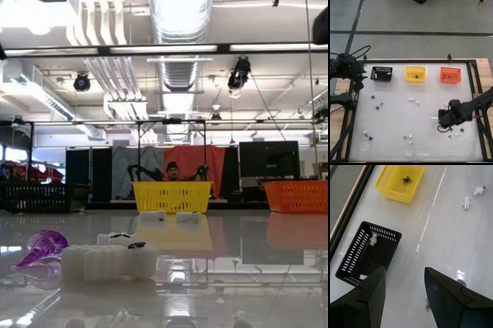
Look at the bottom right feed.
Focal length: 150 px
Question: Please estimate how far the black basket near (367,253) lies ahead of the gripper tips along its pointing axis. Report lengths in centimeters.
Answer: 27.9

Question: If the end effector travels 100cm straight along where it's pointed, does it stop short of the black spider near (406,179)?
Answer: Nope

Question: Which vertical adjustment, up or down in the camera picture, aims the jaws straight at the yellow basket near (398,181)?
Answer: up

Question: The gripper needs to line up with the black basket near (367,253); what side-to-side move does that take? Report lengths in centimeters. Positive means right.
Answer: -8.0

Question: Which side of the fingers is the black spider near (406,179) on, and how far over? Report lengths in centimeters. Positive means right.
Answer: 3.3

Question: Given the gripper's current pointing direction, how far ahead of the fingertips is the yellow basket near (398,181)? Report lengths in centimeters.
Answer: 40.9

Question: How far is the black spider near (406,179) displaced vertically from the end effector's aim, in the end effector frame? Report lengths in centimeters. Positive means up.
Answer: 10.0

